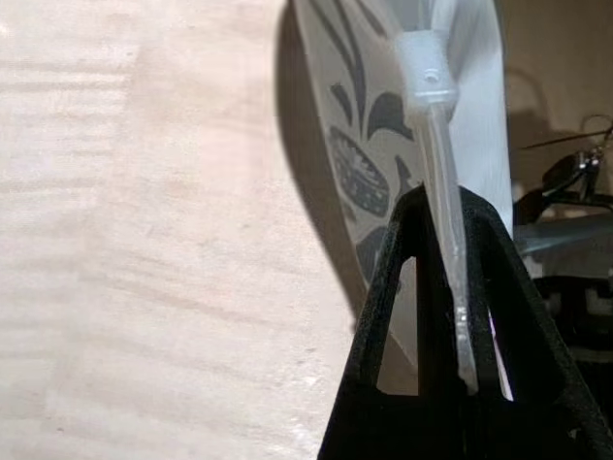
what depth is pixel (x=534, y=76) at 1152 mm
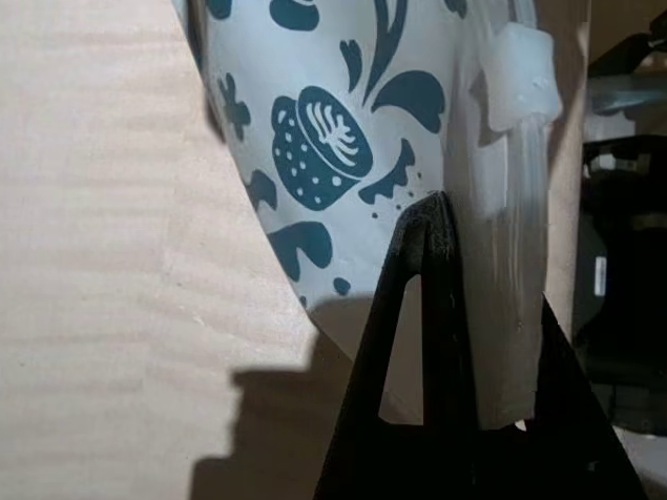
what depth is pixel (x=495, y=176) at 84 mm
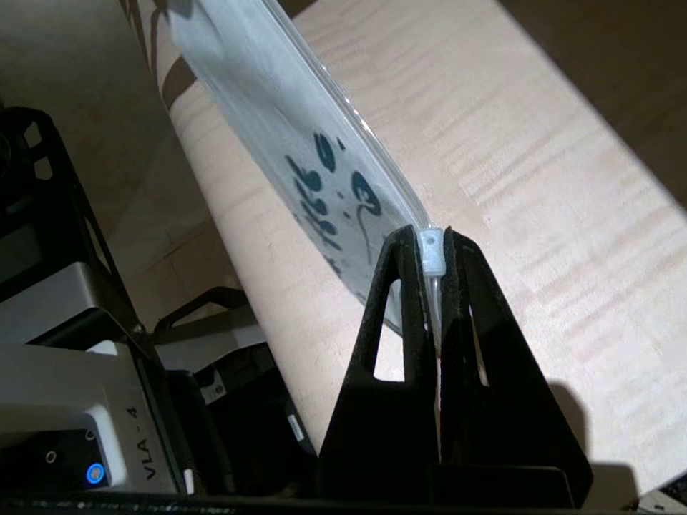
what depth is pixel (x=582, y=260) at 202 mm
